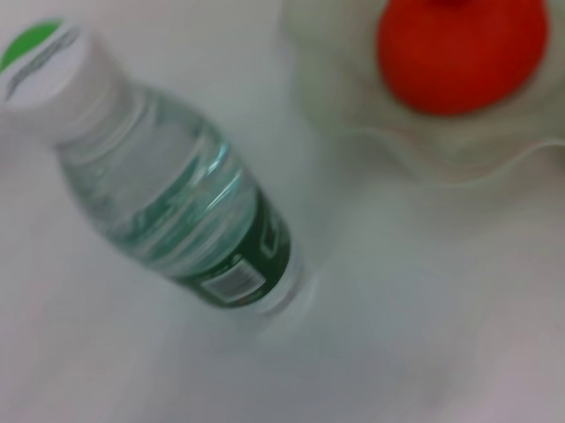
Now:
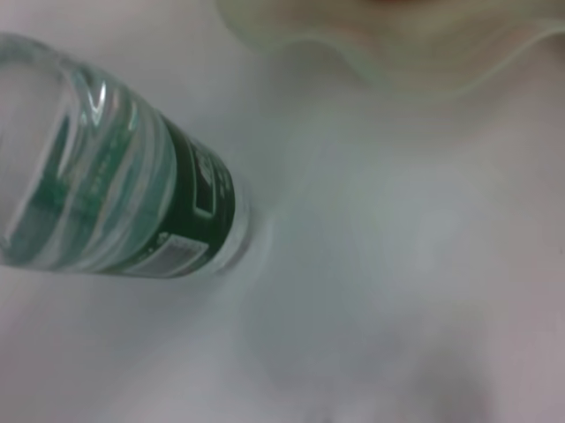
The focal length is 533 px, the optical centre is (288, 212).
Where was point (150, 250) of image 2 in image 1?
[225, 268]
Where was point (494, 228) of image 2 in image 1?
[501, 307]
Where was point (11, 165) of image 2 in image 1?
[158, 179]
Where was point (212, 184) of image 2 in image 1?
[276, 230]
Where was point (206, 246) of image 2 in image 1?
[263, 280]
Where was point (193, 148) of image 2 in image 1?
[267, 203]
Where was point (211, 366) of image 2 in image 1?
[248, 392]
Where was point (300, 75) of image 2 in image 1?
[355, 168]
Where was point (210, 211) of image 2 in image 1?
[272, 250]
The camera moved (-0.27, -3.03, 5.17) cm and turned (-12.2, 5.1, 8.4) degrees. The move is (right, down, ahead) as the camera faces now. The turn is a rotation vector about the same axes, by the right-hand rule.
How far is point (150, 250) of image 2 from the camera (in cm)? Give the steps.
Match in image 1: (225, 268)
Lens distortion: small
Without the rotation = (225, 268) rotated by (12.2, -5.1, -8.4) degrees = (177, 167)
Shift in y = 167 - 250 = -83 px
Pixels from centre = 167 - 212 = -45 px
Depth = (focal length × move down - pixels from centre × move ahead) / shift = (533 × (-3.03) - (-45) × 5.17) / (-83) = (-1614.99 - (-232.65)) / (-83) = -1382.34 / (-83) = 16.7 cm
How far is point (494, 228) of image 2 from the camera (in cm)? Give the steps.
Match in image 1: (501, 307)
Lens distortion: small
Without the rotation = (501, 307) rotated by (12.2, -5.1, -8.4) degrees = (449, 164)
Shift in y = 164 - 228 = -64 px
Pixels from centre = 164 - 212 = -48 px
Depth = (focal length × move down - pixels from centre × move ahead) / shift = (533 × (-3.03) - (-48) × 5.17) / (-64) = (-1614.99 - (-248.16)) / (-64) = -1366.83 / (-64) = 21.4 cm
